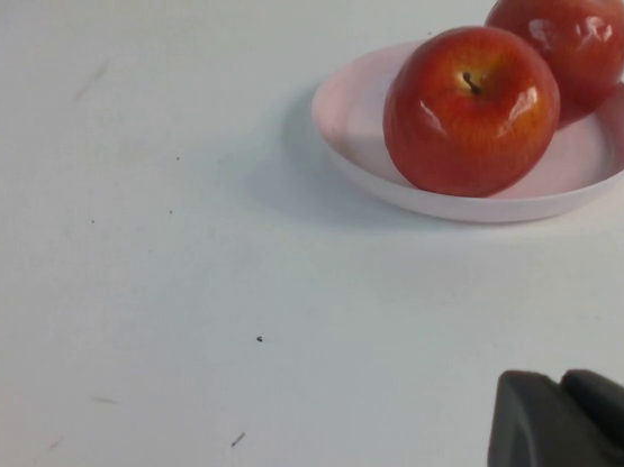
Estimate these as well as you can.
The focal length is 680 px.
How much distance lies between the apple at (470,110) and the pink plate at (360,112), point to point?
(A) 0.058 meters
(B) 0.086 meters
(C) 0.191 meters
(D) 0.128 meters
D
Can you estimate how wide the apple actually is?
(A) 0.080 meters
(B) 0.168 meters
A
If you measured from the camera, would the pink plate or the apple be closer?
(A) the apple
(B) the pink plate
A
